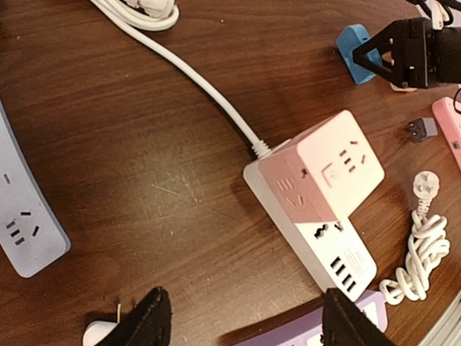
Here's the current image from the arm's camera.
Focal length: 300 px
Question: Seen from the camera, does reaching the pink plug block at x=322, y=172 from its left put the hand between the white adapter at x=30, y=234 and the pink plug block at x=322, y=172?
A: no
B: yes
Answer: B: yes

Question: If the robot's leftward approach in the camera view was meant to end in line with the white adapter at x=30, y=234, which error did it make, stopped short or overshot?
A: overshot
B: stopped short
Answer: B: stopped short

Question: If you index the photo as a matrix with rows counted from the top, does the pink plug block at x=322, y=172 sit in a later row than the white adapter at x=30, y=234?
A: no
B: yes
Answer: A: no

